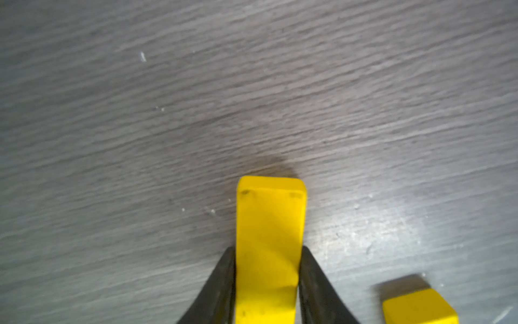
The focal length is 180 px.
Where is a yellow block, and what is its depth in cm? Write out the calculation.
Position in the image: (263, 204)
Edges: (236, 250), (301, 250)
Span in pixels = 301 - 236 = 65 px
Physical span: about 2.8 cm
Distance = focal length * physical span / span in pixels = 180 * 2.8 / 65 = 7.8 cm
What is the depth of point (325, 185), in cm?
8.9
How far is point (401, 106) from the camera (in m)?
0.08
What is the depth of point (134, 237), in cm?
9.5
